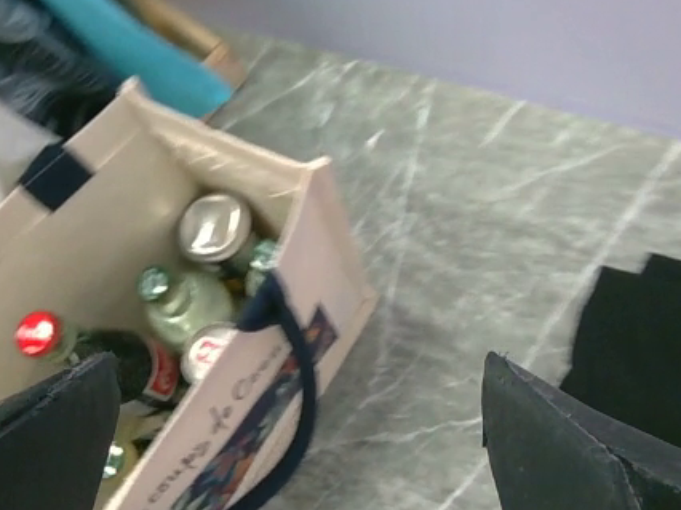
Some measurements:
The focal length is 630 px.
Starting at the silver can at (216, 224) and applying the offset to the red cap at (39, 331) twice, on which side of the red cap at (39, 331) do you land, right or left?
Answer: left
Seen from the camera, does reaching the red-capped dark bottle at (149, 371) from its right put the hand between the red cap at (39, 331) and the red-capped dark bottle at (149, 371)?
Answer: no
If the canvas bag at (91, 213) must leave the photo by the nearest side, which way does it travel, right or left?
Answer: left
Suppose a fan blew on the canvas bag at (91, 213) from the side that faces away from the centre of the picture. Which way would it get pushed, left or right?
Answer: right
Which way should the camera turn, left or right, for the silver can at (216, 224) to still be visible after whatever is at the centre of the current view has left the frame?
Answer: left
